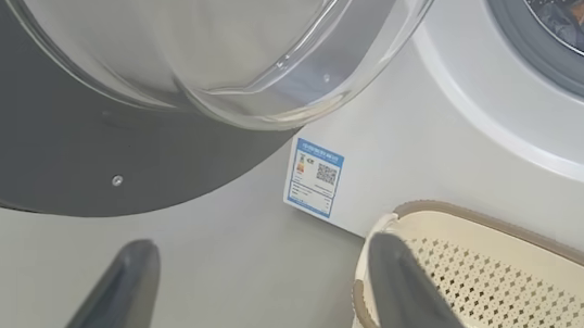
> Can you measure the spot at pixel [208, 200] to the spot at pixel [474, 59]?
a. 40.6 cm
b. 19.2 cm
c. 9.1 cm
a
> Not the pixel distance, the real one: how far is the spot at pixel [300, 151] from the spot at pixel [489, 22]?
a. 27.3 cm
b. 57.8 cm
a
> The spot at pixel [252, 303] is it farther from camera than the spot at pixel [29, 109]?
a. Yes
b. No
a
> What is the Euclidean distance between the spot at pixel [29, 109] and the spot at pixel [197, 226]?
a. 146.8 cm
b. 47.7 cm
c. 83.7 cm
b
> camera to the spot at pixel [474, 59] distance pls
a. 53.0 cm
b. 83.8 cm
a
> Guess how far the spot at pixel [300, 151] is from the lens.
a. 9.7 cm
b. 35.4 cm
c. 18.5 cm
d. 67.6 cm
d
